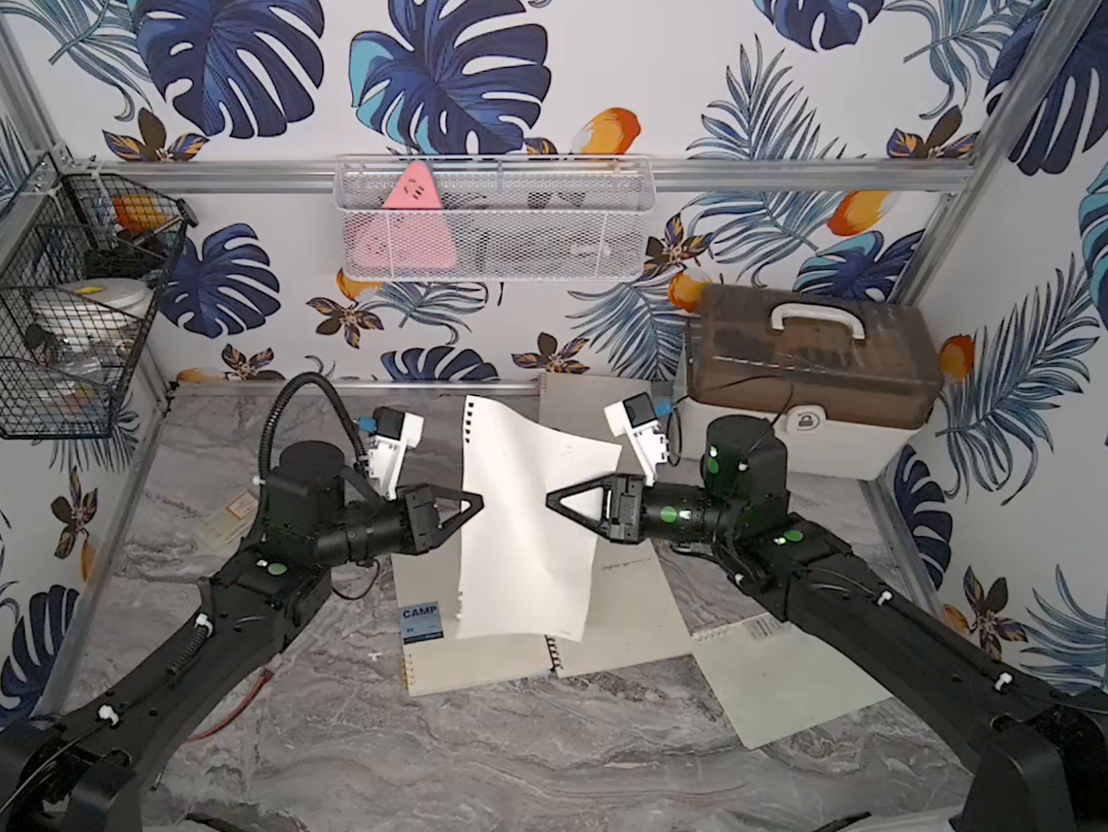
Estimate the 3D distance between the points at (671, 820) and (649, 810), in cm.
2.6
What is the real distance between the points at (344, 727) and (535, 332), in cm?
68.3
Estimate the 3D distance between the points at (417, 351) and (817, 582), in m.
0.804
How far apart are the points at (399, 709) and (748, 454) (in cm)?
53.0
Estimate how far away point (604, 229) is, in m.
0.880
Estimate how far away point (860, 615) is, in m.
0.540
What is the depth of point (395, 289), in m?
1.129
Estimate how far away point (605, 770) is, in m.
0.849
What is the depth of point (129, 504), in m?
1.145
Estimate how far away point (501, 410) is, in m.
0.761
